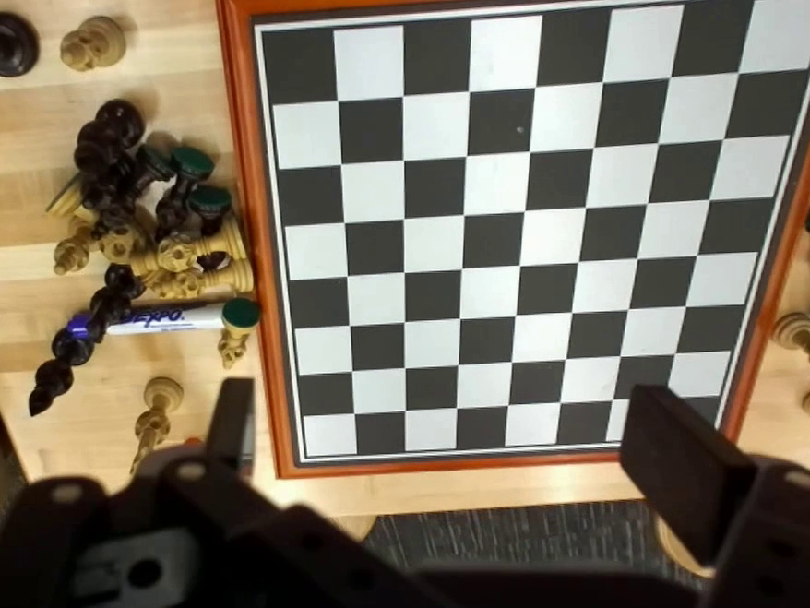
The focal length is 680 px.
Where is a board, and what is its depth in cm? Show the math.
Position in the image: (524, 167)
Endpoints: (252, 238), (788, 238)
Apparent span = 788 - 252 = 536 px
True span ~ 36.2 cm
Distance = focal length * true span / apparent span = 680 * 36.2 / 536 = 45.9 cm
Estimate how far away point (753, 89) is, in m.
0.410
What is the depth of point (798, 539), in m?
0.093
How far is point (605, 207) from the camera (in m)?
0.447
